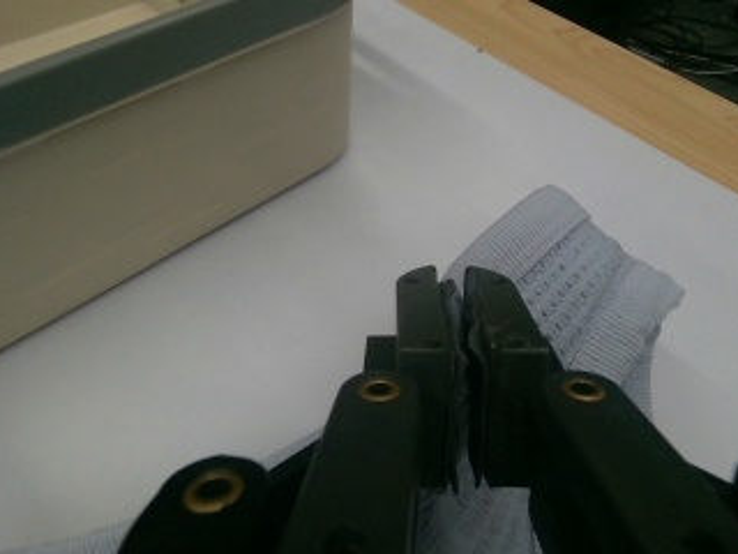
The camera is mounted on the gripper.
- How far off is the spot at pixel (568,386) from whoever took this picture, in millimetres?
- 69 mm.
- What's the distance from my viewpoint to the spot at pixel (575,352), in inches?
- Around 5 in.
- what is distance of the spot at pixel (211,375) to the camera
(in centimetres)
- Roughly 17 cm.
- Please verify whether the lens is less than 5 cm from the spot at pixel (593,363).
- no
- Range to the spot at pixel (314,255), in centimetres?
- About 20 cm.
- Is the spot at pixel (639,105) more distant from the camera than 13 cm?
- yes
